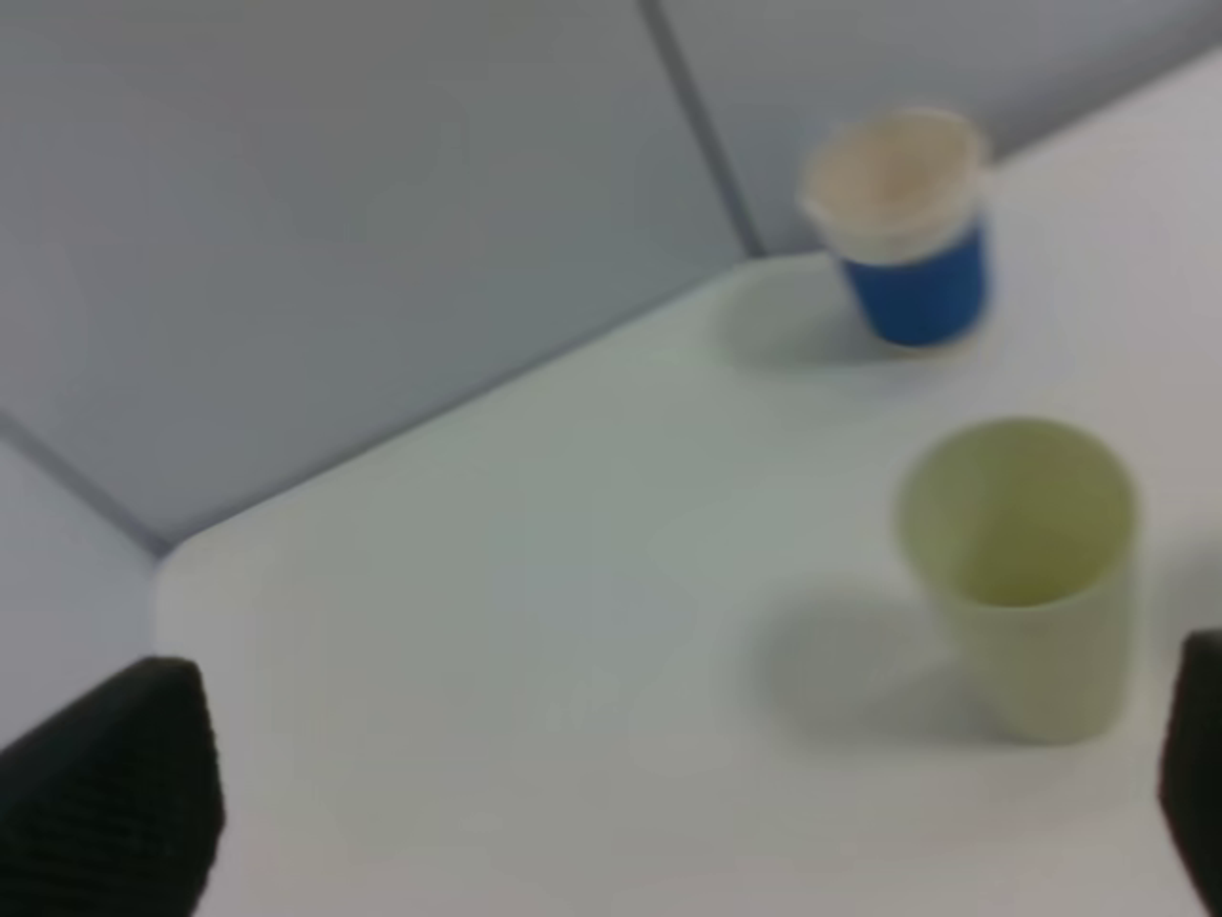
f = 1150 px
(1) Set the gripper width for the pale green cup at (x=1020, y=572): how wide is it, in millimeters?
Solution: 61 millimeters
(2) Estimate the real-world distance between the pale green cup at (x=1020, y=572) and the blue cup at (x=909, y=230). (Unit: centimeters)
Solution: 15.9 centimeters
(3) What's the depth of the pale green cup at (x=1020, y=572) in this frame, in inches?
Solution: 14.9 inches
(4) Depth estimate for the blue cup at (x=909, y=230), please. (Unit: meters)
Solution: 0.470 meters
